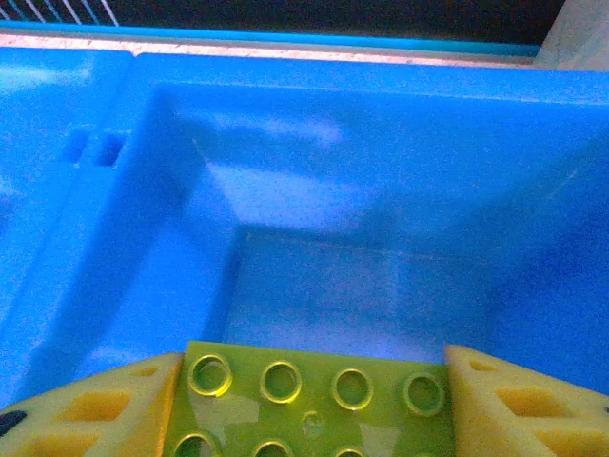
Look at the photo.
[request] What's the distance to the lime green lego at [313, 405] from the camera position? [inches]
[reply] 3.2 inches from the camera.
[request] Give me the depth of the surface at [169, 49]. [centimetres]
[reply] Somewhere near 28.9 centimetres.
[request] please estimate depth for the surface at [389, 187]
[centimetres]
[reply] Close to 14.3 centimetres.
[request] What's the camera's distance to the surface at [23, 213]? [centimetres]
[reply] Estimated at 9.3 centimetres.
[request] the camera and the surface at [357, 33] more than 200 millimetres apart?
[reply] Yes
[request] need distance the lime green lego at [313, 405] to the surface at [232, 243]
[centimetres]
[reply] roughly 11.5 centimetres
